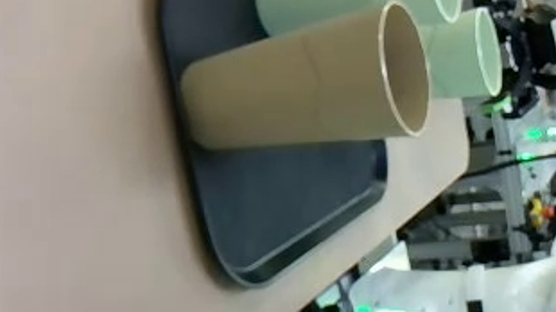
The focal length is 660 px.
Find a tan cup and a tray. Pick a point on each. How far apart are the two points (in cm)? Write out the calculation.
Tan cup: pixel (347, 78), depth ≈ 37.4 cm
Tray: pixel (266, 203), depth ≈ 52.8 cm
Offset in the image plane ≈ 10.2 cm
Depth offset = 52.8 - 37.4 = 15.4 cm
Total distance = sqrt(offset in the image plane^2 + depth offset^2) = sqrt(10.2^2 + 15.4^2) = 18.5 cm
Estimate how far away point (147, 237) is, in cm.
40.0
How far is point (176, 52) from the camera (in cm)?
43.5
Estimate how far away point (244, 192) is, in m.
0.50
